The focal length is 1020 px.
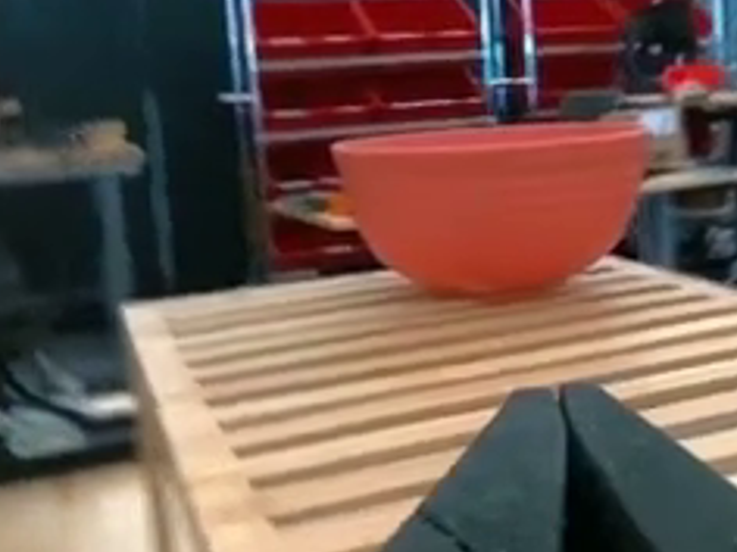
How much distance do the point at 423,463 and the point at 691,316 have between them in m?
0.17

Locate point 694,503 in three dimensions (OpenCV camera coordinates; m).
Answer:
(0.025, 0.017, 0.075)

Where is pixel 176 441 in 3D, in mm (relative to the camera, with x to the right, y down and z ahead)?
(-58, 51, 319)

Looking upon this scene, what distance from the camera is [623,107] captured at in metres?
3.20

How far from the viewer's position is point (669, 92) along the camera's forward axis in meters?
3.36

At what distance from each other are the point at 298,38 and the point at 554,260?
3314 millimetres

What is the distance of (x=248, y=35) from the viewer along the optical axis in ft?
11.85

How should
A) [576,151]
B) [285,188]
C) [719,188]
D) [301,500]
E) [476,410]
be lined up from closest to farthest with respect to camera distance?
[301,500] → [476,410] → [576,151] → [719,188] → [285,188]

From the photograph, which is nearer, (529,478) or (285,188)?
(529,478)

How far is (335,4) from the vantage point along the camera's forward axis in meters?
3.62

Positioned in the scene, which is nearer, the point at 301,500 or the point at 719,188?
the point at 301,500

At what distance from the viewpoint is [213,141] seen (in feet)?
12.21

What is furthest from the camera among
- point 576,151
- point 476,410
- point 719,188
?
point 719,188

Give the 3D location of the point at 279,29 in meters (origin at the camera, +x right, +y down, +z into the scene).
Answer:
(-0.305, -0.878, 3.620)

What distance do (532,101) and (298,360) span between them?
333.7cm

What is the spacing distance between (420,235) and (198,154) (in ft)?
11.06

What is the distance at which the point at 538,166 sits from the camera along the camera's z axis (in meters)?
0.41

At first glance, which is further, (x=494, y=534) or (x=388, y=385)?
(x=388, y=385)

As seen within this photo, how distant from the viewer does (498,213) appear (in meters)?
0.42

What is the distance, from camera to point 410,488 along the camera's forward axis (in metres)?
0.26

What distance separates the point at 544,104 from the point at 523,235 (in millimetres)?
3307

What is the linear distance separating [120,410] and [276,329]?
41.0cm

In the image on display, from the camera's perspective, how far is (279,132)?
11.924ft
